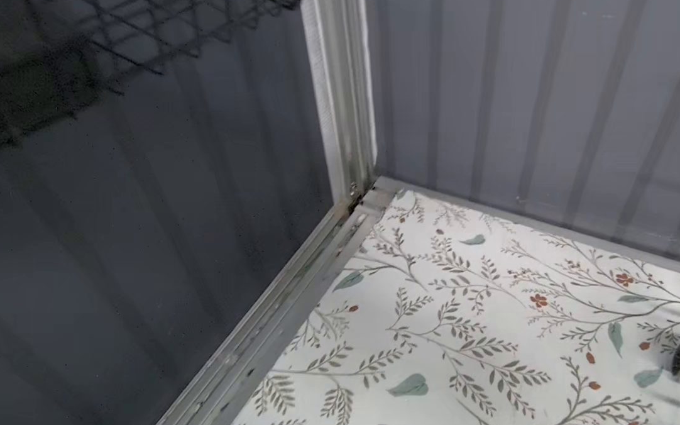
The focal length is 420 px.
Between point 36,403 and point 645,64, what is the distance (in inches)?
19.48

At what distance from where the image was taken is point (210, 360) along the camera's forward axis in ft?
1.390

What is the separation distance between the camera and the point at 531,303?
0.357 m

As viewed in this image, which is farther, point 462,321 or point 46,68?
point 462,321

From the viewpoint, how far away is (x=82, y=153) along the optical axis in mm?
290

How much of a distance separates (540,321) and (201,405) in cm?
29.6

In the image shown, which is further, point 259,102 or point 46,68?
point 259,102

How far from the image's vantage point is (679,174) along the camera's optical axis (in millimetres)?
346

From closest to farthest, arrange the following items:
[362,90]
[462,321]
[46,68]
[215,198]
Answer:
[46,68], [462,321], [215,198], [362,90]

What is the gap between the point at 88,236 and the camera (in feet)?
0.997

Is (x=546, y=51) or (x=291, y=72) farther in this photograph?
(x=291, y=72)

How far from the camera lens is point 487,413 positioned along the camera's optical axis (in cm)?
29.5

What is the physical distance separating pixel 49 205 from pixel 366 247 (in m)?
0.247

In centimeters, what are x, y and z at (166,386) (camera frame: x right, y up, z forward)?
(-14.1, -13.8, 38.9)

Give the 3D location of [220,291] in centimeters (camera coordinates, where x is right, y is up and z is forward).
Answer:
(-10.4, -6.9, 41.9)

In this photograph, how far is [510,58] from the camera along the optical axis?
38.5cm

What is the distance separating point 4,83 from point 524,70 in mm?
382

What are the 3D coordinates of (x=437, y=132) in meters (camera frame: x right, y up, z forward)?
(0.113, 0.084, 0.478)

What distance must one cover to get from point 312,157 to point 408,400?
10.93 inches

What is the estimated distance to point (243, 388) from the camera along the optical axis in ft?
1.180

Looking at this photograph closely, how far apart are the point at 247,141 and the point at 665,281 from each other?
0.411 meters

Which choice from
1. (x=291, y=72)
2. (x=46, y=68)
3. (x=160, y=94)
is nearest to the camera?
(x=46, y=68)

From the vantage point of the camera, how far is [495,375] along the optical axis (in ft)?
1.039
